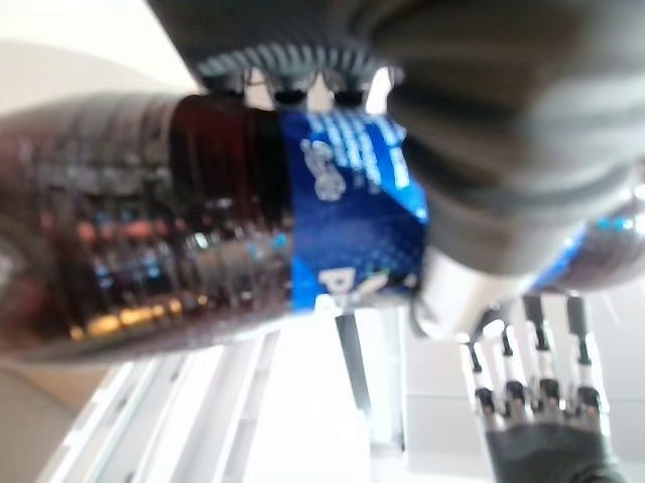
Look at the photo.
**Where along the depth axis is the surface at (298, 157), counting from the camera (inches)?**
3.1in

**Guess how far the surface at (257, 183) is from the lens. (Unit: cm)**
7.4cm

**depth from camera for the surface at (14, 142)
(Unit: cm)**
6.6cm

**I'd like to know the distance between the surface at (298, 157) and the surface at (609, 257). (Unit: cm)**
11.0cm

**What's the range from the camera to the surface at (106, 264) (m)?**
0.066m

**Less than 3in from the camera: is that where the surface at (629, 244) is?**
No

